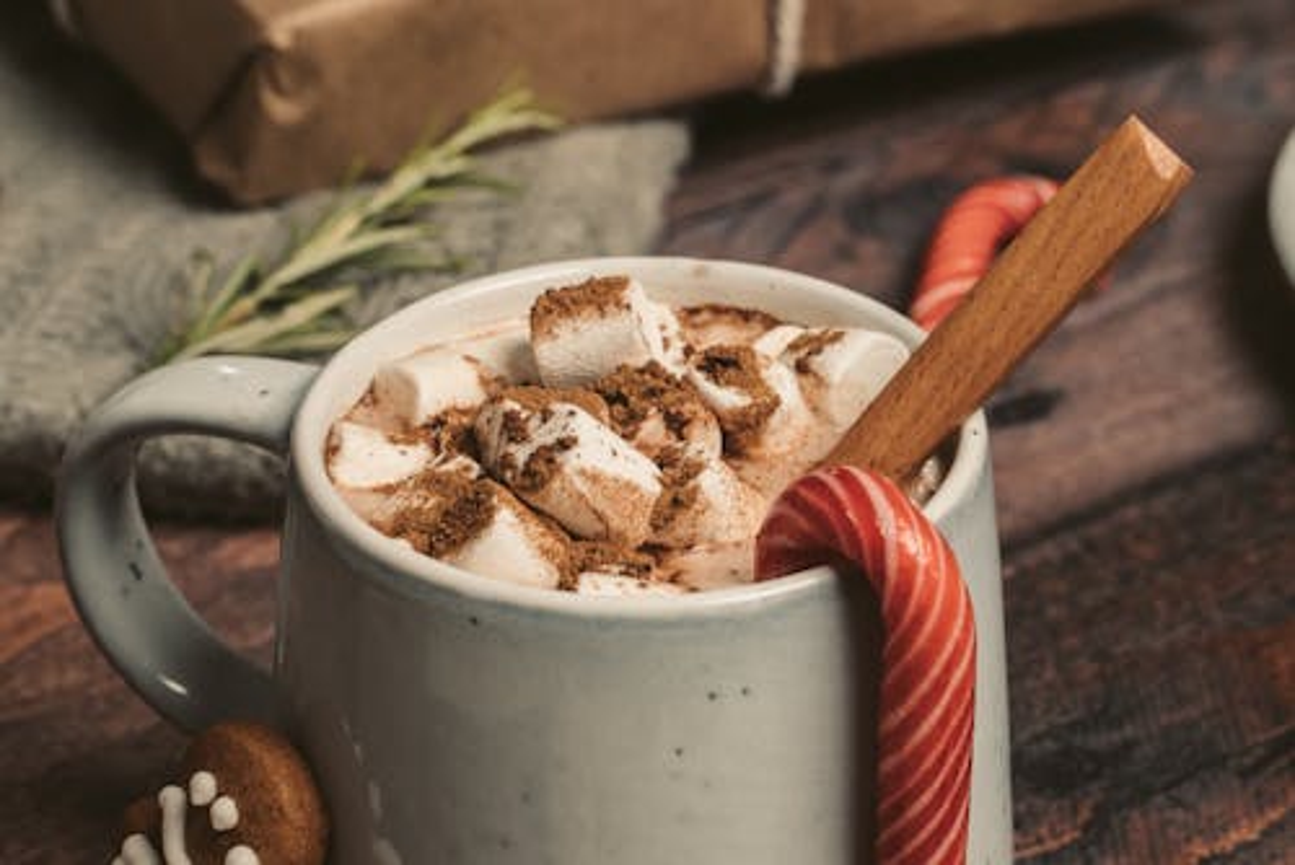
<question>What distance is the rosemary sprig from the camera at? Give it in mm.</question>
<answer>511</answer>
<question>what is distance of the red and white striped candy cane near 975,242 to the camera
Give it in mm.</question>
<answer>495</answer>
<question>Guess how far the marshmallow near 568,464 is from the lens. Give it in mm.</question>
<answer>334</answer>
